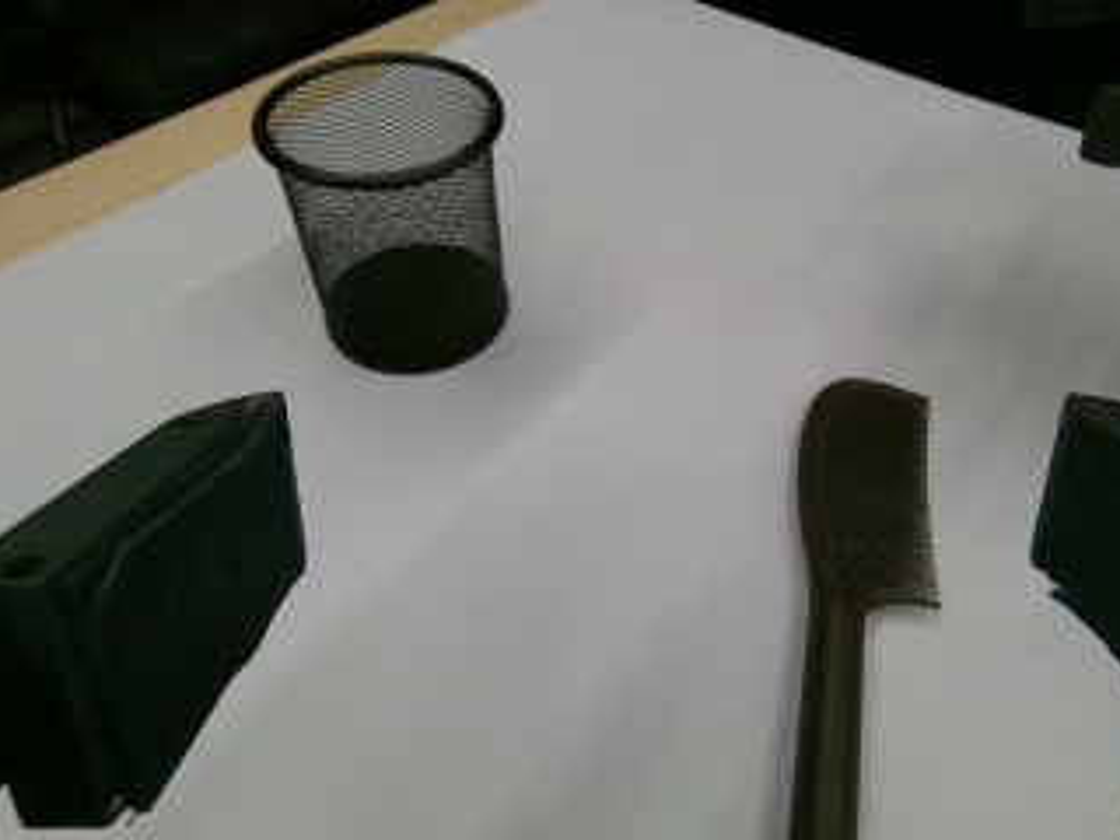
Query: Which direction, right or left, would a robot push the comb to get it to the cup?
Result: Left.
Query: The comb stays where it is. Does the cup need to move up or down in the image to get there?
Result: Down.
Query: With the gripper fingers opening to 2 in, is the cup too wide to fit between them?
Result: Yep.
